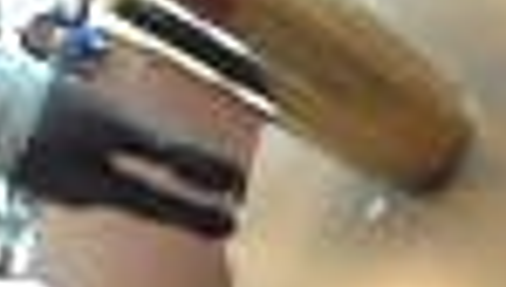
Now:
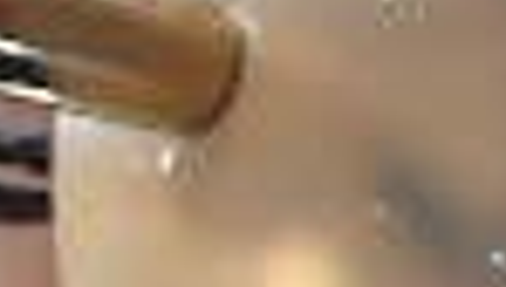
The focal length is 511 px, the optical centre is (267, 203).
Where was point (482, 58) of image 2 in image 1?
out of view
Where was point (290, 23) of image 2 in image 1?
out of view
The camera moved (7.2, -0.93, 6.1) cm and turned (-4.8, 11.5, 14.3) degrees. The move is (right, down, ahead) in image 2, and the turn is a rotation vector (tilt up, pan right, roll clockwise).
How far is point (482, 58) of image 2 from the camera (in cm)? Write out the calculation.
Match in image 1: out of view, so can't triangulate
Depth ≈ 22.6 cm
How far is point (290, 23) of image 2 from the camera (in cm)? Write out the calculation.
Match in image 1: out of view, so can't triangulate
Depth ≈ 31.3 cm
